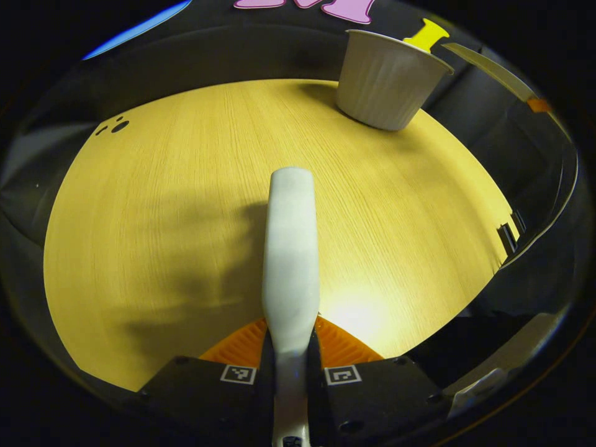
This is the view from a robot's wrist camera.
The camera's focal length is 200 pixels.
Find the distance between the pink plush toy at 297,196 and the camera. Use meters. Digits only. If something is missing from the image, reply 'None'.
None
Give a pixel on the worktop, and its distance along the optical axis in meters. If something is missing from the image, reply 'None'.
151,205, 0.205 m
I want to know how far the spot at pixel 329,234 is from the camera. Use meters. Digits only.
0.225
